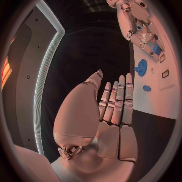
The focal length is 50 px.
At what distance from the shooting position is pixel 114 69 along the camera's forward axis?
1.973 feet

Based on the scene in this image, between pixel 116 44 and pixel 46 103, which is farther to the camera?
pixel 46 103

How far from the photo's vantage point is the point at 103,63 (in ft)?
2.141

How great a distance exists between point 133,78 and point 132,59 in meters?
0.109

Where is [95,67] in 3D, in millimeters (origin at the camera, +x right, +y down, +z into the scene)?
(49, -259, 681)

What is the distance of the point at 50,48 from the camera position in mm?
976

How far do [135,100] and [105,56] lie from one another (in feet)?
2.090

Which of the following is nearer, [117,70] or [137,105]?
[137,105]

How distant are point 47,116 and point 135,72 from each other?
156.9cm

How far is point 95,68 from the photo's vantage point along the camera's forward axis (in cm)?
68.2

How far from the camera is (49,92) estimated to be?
0.936 m

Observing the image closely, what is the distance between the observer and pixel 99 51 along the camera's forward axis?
69.5 cm

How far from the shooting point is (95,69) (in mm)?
681

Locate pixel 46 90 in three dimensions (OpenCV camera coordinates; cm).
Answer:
(-111.8, -2.0, 98.5)

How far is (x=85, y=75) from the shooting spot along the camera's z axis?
2.344ft

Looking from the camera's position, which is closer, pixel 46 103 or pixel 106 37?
pixel 106 37

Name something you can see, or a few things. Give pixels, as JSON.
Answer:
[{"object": "peg", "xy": [147, 88]}, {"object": "gear", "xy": [141, 68]}]

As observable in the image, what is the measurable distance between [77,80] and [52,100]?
667 millimetres
